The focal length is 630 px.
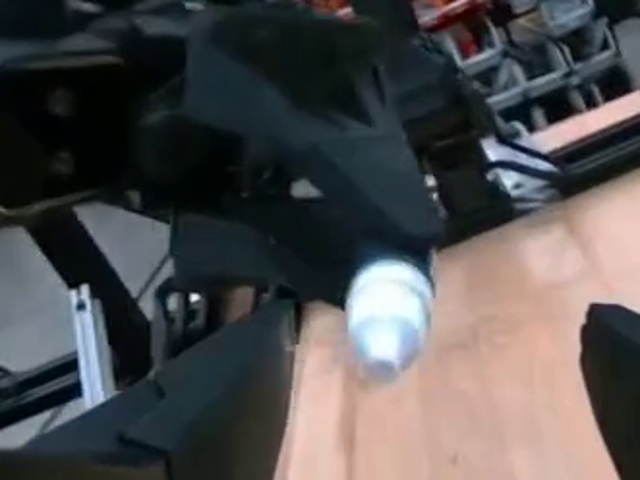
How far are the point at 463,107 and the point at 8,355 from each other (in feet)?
11.10

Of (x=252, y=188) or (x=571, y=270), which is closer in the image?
(x=252, y=188)

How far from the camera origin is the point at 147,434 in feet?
0.21

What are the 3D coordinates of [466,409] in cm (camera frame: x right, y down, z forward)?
(9.0, 10.3, 37.8)

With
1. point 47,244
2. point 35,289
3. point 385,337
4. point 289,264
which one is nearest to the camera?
point 385,337

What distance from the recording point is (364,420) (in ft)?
1.36

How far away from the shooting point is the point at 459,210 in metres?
0.56

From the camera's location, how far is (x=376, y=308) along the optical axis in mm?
121

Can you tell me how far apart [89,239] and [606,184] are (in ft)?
1.55

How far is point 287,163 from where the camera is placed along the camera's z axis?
15.7cm

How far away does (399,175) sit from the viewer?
0.487 feet

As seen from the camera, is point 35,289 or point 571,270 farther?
point 35,289

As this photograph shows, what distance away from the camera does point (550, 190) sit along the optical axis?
1.761ft

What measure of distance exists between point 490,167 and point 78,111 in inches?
17.22

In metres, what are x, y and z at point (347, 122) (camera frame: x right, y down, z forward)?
(0.007, -0.031, 0.162)

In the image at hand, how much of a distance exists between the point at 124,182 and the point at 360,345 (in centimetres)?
10.8

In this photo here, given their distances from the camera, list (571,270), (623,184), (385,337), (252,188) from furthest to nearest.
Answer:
(623,184), (571,270), (252,188), (385,337)

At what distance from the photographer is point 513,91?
2.02 m

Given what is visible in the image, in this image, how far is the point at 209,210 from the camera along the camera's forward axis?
0.623 feet

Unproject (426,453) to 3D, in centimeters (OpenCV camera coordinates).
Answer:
(6.2, 12.3, 36.2)

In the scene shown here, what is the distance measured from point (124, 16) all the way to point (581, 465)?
0.929 ft

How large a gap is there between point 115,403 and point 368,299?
0.06 m

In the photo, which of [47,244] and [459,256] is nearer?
[459,256]
